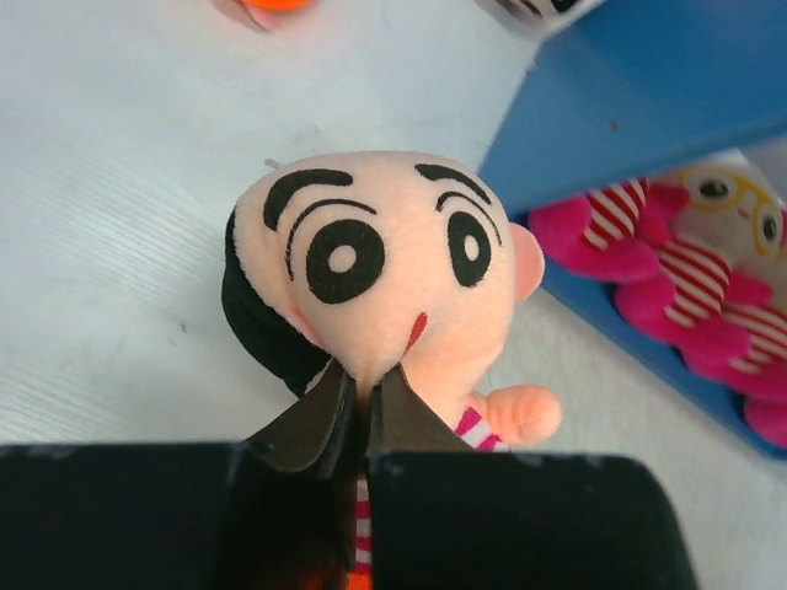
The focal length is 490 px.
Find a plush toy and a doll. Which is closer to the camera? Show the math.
Plush toy: pixel (583, 232), depth ≈ 36.2 cm
Doll: pixel (728, 228), depth ≈ 40.2 cm
Depths: 36.2 < 40.2
Closer to the camera: plush toy
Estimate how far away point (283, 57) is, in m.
0.331
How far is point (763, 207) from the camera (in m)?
0.409
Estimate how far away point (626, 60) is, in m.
0.302
